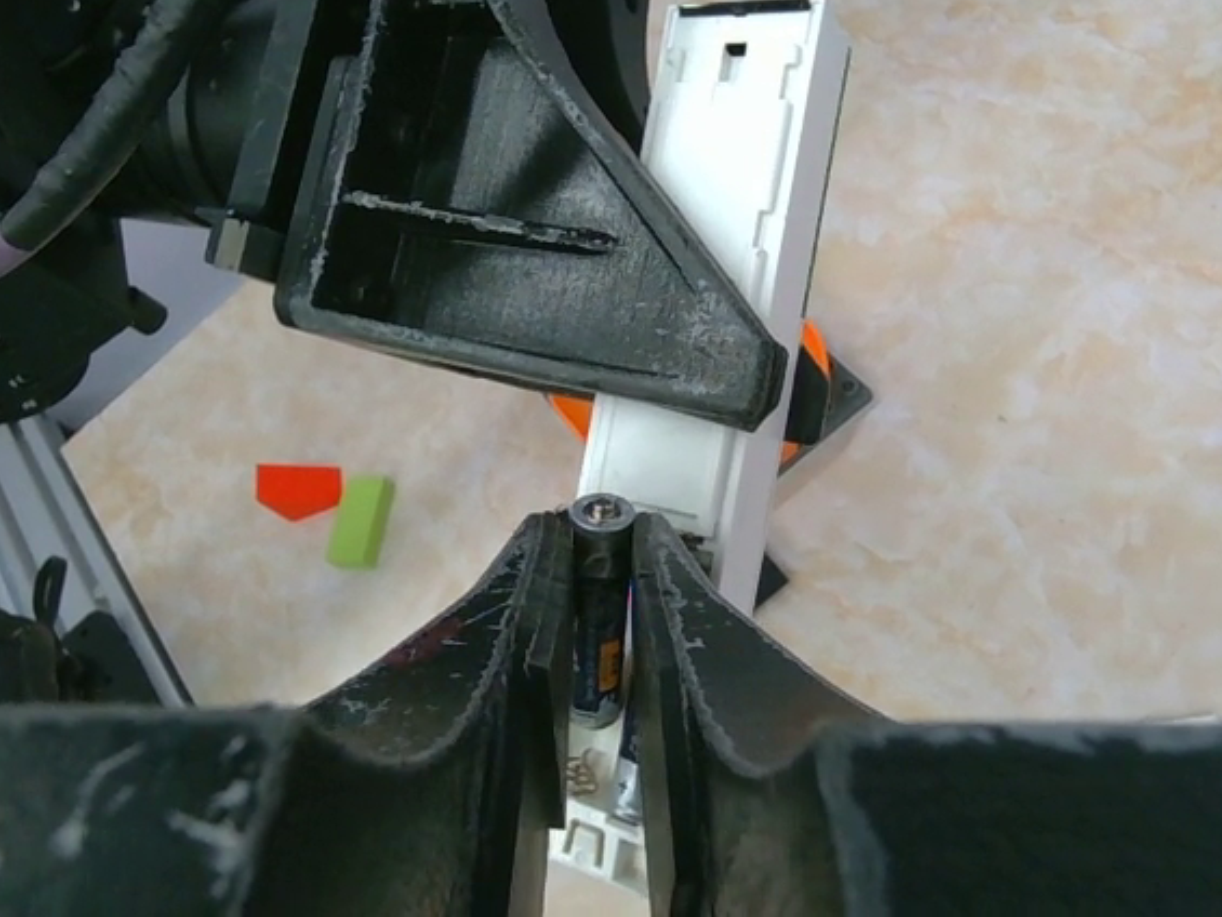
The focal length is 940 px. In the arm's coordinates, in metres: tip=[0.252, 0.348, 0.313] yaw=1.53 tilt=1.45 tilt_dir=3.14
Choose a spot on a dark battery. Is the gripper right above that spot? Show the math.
Dark battery: at (598, 626)
Spot straight below the gripper: (598, 533)
Gap right in the picture ≈ 0.000 m
Gap up in the picture ≈ -0.015 m
Picture right, in the arm's axes = (cos(yaw), sin(yaw)) = (cos(1.53), sin(1.53)) = (0.041, 0.999)
Picture up, in the arm's axes = (-sin(yaw), cos(yaw)) = (-0.999, 0.041)
Move = gap right × picture right + gap up × picture up = 0.000 × (0.041, 0.999) + (-0.015) × (-0.999, 0.041) = (0.015, -0.001) m
Goal = tip + move = (0.252, 0.348) + (0.015, -0.001) = (0.267, 0.347) m
Distance to move = √(0.015² + (-0.001)²) = 0.015 m
Lined up (within 0.02 m)? 0.015 < 0.02, so yes
